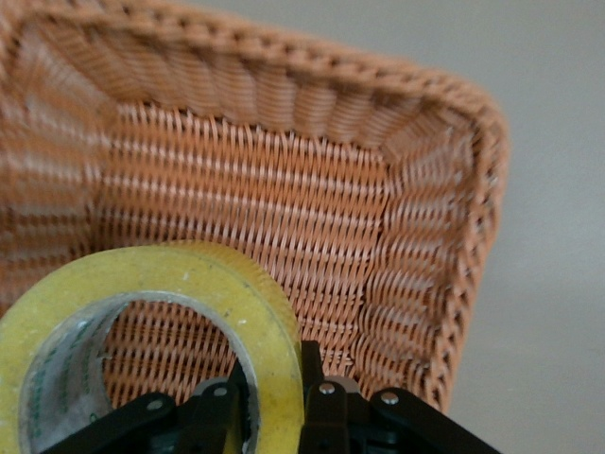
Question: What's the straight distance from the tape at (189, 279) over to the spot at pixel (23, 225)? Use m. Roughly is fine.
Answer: A straight line from the tape at (189, 279) to the spot at pixel (23, 225) would be 0.13 metres long.

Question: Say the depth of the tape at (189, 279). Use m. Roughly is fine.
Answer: In camera coordinates, the tape at (189, 279) has a depth of 0.11 metres.

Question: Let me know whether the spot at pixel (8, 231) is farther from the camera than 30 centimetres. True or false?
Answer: False.

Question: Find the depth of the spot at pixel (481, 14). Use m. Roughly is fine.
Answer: The z-distance from the camera to the spot at pixel (481, 14) is 0.23 metres.

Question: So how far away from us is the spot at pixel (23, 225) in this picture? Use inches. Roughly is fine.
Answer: In this image, the depth of the spot at pixel (23, 225) is roughly 7 inches.

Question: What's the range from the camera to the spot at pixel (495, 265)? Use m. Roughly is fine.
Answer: The depth of the spot at pixel (495, 265) is 0.25 metres.

